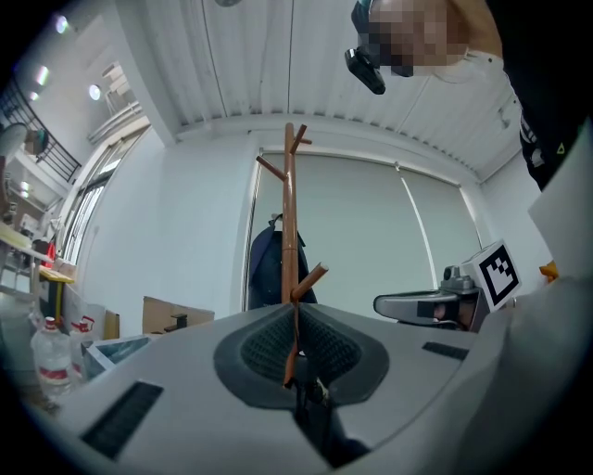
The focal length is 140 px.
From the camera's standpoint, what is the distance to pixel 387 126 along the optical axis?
1.387 meters

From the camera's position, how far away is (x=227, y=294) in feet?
2.417

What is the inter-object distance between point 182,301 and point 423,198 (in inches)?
106.05

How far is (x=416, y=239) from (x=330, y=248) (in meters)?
0.996

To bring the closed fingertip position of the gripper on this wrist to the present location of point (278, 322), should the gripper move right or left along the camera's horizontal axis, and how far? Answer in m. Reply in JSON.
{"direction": "left", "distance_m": 0.020}

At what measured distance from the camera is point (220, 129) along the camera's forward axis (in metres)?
1.253

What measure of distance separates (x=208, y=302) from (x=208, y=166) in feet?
3.797

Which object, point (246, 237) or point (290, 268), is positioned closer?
point (290, 268)

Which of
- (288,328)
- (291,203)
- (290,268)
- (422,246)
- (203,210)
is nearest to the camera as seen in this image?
(288,328)

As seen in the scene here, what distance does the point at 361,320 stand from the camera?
74mm

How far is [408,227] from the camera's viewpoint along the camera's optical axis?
1261mm

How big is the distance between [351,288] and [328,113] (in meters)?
1.907

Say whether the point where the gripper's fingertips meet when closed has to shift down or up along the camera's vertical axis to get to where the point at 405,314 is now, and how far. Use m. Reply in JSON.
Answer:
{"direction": "down", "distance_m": 0.031}

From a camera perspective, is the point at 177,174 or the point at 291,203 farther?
the point at 177,174

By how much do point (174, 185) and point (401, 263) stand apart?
224.3cm

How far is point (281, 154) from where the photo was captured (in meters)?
1.480

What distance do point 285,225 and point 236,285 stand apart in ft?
2.459

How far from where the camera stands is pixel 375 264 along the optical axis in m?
1.104

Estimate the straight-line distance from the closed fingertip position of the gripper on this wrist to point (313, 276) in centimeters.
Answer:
9.8

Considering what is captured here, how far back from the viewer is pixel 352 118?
4.480 feet

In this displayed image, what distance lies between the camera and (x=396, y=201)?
1.370 meters

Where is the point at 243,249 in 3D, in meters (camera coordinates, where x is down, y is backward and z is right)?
(0.092, -1.003, -0.401)

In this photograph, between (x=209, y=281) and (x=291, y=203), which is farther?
(x=209, y=281)

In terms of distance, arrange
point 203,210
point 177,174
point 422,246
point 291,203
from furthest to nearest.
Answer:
1. point 422,246
2. point 177,174
3. point 203,210
4. point 291,203

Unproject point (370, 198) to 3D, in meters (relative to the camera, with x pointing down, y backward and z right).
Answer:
(-0.409, -1.351, 0.771)

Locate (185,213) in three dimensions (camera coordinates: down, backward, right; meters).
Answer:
(-0.179, -0.917, -0.866)

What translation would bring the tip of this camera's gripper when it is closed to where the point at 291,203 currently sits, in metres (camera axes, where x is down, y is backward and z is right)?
(-0.129, -0.202, -0.021)
